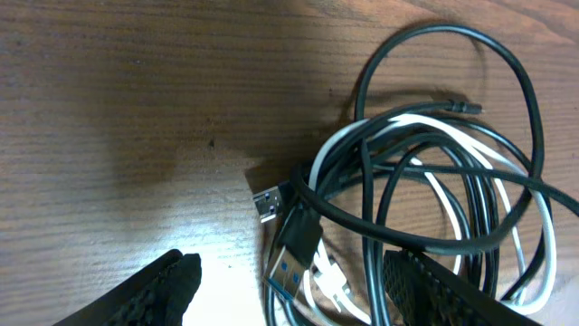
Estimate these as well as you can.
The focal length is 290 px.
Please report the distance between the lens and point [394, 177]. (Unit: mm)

141 millimetres

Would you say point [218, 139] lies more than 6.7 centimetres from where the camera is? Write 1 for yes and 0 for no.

1

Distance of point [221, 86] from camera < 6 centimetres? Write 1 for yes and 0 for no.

0

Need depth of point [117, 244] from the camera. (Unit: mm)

121 millimetres

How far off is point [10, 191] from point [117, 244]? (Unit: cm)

4.1 centimetres

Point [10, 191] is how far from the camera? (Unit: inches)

4.2 inches

